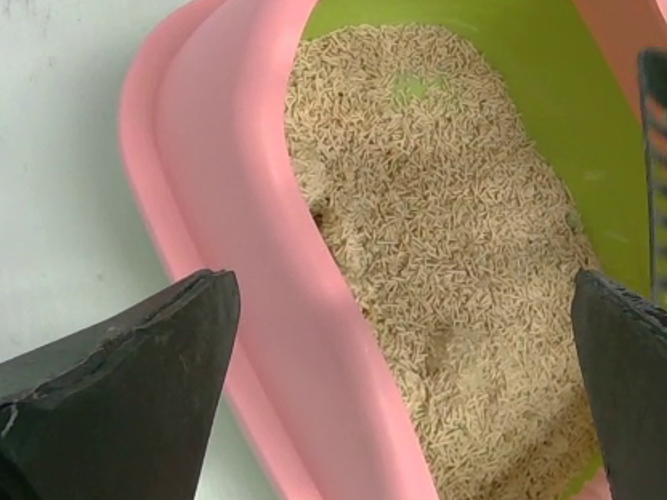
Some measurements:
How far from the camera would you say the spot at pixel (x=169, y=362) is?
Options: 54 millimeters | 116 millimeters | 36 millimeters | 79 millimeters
116 millimeters
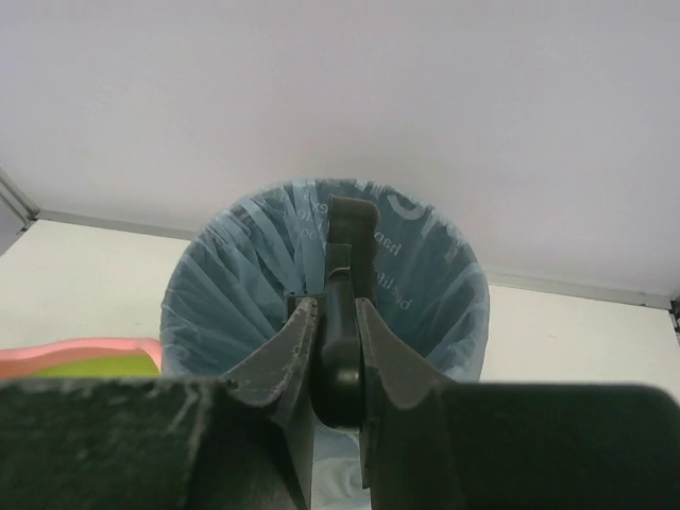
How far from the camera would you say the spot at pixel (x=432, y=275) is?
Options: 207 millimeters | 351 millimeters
351 millimeters
